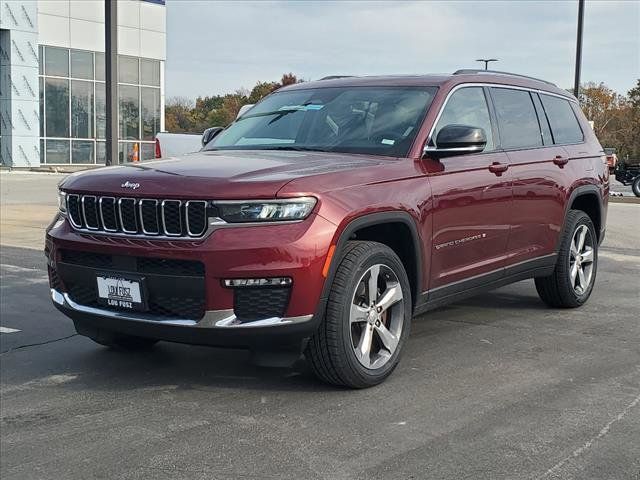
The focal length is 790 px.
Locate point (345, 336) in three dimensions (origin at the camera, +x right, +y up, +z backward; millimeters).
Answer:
(138, -524, -4266)

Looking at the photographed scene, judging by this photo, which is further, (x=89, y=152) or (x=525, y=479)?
(x=89, y=152)

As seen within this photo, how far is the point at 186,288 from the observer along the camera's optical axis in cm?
404

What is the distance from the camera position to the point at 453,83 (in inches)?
216

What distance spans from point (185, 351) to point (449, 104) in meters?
2.51

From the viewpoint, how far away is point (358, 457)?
142 inches

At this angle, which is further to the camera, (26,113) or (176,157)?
(26,113)

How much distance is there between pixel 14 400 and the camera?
4523 mm

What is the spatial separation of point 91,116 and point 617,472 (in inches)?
1564

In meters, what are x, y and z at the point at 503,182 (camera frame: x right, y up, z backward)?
(1.31, 0.41, -5.62)

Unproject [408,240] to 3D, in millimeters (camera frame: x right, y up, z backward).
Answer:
(540, -3, -4793)

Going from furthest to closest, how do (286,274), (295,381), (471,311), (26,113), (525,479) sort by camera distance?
(26,113) → (471,311) → (295,381) → (286,274) → (525,479)

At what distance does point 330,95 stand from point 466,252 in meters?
1.50

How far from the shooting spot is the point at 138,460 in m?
3.62

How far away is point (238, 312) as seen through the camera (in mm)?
4047

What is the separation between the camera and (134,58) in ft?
136

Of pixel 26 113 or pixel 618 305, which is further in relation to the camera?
pixel 26 113

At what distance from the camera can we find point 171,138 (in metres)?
16.2

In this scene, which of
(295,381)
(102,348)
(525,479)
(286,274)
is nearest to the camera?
(525,479)

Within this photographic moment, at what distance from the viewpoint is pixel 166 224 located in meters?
4.11

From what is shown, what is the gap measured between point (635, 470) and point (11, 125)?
38.0 meters

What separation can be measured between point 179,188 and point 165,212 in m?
0.15

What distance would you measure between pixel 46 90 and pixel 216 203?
3765 cm
